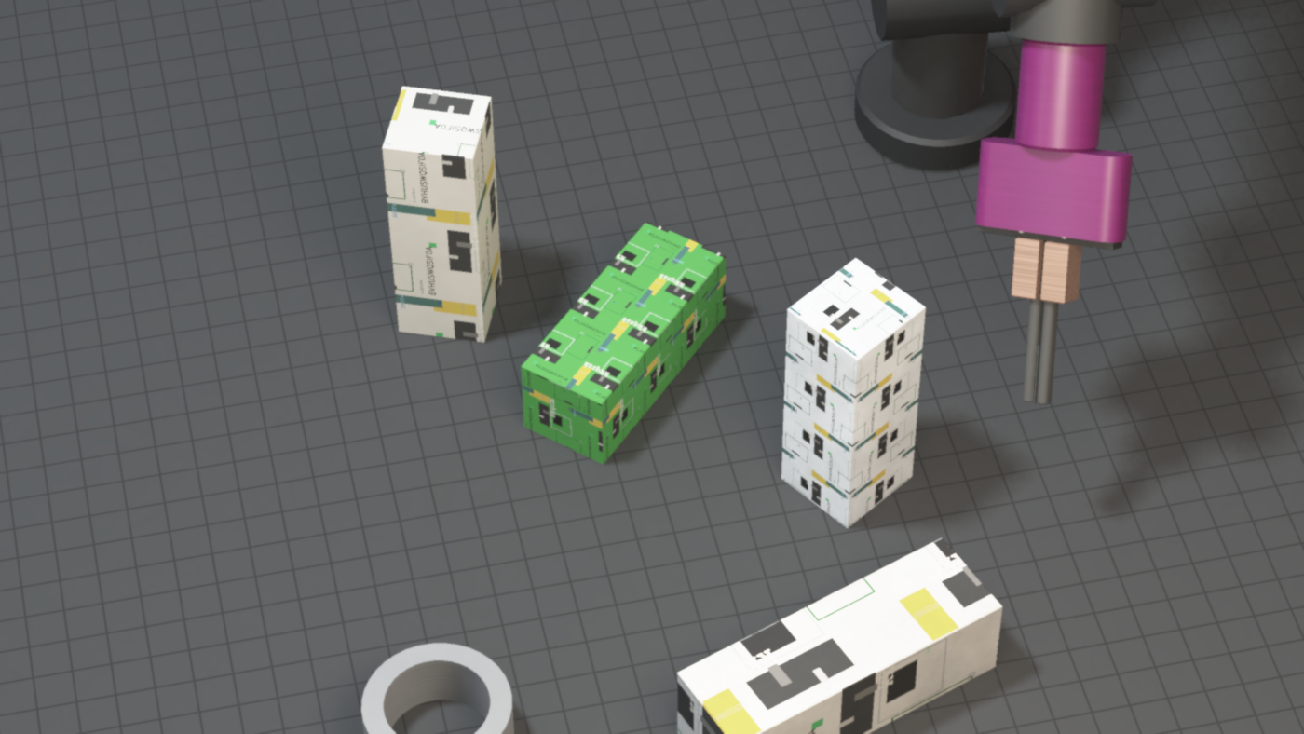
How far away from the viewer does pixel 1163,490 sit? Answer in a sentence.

The camera is 2.63 m from pixel 1163,490.

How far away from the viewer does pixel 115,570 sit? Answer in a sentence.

The camera is 2.58 m from pixel 115,570.

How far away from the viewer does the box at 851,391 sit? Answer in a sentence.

The camera is 2.49 m from the box at 851,391.

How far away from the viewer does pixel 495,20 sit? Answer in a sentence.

The camera is 2.98 m from pixel 495,20.

